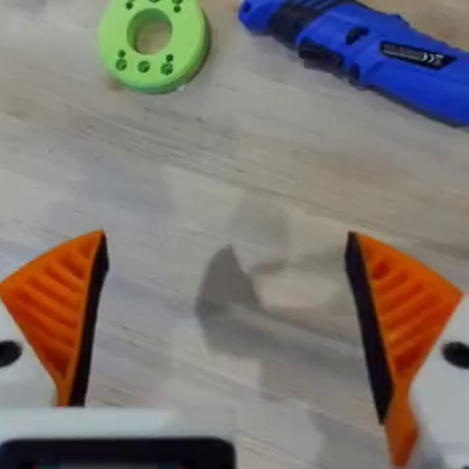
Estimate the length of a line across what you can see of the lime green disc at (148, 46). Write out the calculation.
Real size ≈ 8.7 cm
Endpoints: (99, 46), (206, 46)
Size in the image = 206 − 99 = 107 px
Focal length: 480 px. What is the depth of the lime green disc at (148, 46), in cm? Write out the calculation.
Depth = focal length × real size ÷ size in the image = 480 × 8.7 ÷ 107 = 39.0 cm
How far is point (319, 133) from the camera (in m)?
0.38
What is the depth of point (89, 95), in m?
0.41
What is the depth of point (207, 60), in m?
0.39
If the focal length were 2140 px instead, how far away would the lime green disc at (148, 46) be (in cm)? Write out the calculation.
Depth = focal length × real size ÷ size in the image = 2140 × 8.7 ÷ 107 = 174.0 cm
